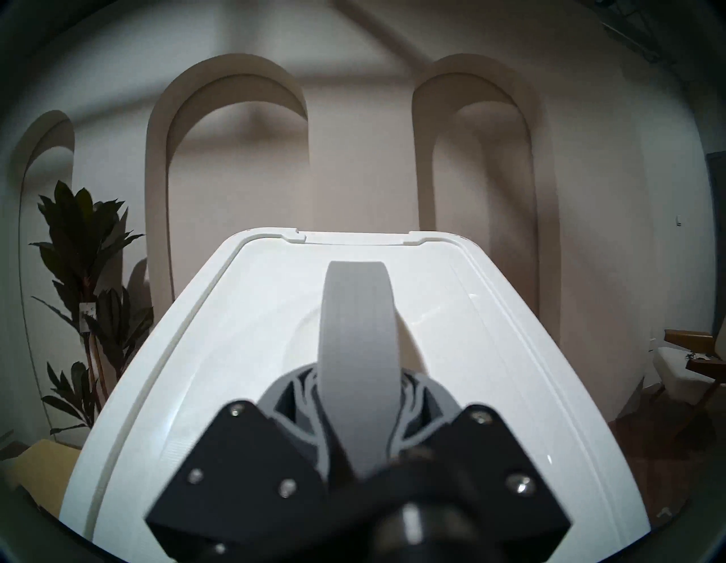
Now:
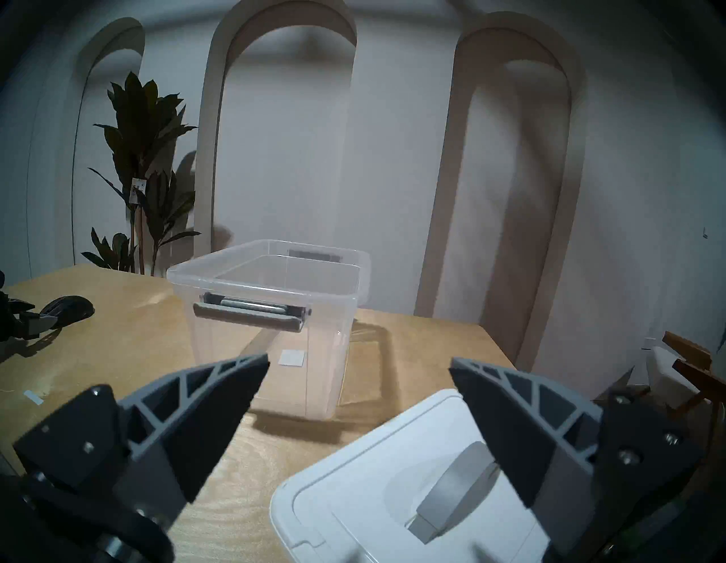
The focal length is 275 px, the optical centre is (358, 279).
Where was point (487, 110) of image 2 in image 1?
[451, 162]
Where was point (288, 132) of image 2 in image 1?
[249, 220]
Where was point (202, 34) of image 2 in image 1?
[135, 124]
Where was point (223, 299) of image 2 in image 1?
out of view
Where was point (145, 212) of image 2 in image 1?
[100, 339]
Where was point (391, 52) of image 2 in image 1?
[346, 120]
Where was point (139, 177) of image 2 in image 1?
[87, 300]
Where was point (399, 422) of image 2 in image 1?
out of view
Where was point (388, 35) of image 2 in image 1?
[340, 102]
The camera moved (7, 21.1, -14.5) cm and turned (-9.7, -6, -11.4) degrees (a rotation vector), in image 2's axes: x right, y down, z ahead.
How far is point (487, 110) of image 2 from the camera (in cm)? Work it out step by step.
In image 1: (451, 162)
Lens distortion: too large to triangulate
Depth ≈ 147.7 cm
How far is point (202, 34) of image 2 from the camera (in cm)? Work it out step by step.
In image 1: (135, 124)
Lens distortion: too large to triangulate
Depth ≈ 123.7 cm
